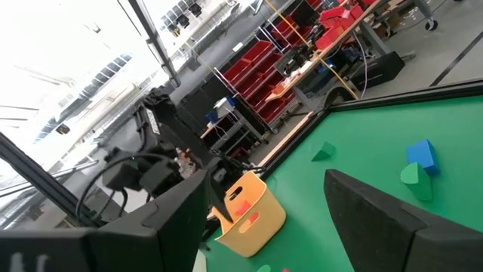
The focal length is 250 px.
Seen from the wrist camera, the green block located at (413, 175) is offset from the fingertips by nineteen centimetres right.
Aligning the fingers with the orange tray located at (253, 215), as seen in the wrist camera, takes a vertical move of twenty-six centimetres down.
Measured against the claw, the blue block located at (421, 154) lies right.
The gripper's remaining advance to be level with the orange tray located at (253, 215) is thirty centimetres.
